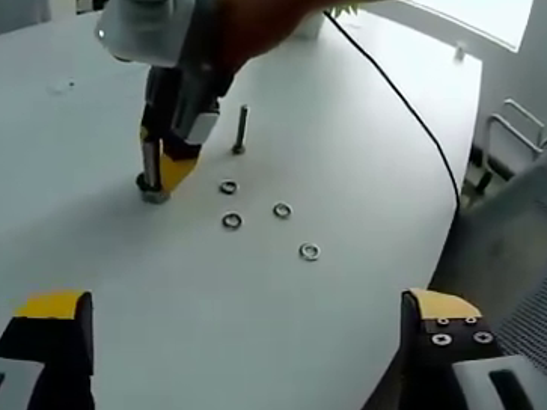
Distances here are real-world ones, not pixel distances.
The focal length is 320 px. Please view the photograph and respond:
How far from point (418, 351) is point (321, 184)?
0.959ft

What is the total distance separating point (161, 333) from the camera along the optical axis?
0.675 feet

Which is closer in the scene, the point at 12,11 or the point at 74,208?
the point at 74,208

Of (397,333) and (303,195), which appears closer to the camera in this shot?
(397,333)

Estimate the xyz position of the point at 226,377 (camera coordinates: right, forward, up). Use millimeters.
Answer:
(-28, 194, -119)

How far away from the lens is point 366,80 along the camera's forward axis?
66.8cm

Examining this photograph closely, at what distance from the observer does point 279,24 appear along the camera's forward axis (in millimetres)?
199

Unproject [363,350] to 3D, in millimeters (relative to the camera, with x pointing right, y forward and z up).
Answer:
(72, 225, -115)

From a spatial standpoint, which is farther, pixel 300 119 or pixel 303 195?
pixel 300 119

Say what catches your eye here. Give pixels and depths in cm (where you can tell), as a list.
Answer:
- mesh chair [535, 241]
- large bolt [149, 187]: 28.4 cm
- small bolt [241, 131]: 36.0 cm

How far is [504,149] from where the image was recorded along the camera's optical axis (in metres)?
1.250

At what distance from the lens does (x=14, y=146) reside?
0.300 metres

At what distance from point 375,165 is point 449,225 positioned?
5.10 inches

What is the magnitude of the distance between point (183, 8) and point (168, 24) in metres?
0.014

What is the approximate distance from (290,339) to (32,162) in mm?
331

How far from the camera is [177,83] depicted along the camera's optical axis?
0.250 metres

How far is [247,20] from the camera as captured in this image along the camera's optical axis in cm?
19.4

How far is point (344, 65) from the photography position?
72.8 centimetres
